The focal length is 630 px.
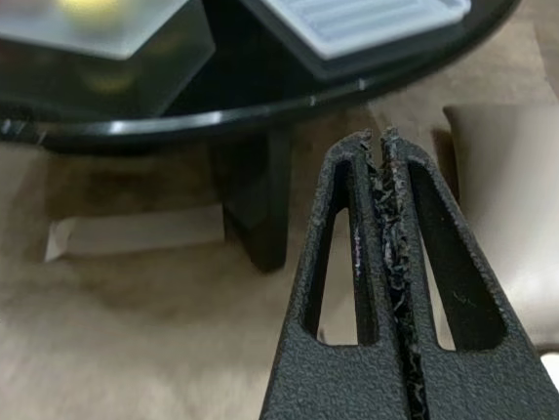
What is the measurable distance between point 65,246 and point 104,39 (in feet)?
1.625

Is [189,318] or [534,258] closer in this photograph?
[534,258]

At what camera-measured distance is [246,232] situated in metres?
0.943

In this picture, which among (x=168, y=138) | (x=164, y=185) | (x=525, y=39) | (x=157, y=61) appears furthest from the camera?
(x=525, y=39)

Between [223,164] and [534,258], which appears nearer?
[534,258]

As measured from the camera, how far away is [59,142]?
1.761 ft

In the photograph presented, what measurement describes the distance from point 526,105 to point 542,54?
414mm

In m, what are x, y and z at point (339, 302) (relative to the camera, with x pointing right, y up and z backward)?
(0.086, -0.127, -0.903)

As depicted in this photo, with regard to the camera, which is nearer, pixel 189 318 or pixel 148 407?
pixel 148 407

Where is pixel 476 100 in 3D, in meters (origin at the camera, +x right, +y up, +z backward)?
(0.403, 0.226, -1.273)

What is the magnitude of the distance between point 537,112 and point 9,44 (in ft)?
2.594

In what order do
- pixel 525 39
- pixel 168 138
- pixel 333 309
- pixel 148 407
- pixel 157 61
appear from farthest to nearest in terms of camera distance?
pixel 525 39
pixel 333 309
pixel 148 407
pixel 157 61
pixel 168 138

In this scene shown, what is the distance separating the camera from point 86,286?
0.955 m

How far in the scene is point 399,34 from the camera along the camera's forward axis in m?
0.611

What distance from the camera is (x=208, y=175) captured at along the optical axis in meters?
1.111

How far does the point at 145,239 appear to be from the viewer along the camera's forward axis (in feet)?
3.316

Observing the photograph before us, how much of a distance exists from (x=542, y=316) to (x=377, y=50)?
0.423 metres

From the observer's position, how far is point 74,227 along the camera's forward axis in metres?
1.040

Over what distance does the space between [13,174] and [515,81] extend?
1002mm

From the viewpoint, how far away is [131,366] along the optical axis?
0.857m

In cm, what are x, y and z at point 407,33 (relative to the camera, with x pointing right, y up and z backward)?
(12.6, 17.4, -61.5)

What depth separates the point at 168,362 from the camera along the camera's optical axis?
85.9 cm

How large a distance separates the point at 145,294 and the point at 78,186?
0.282 meters
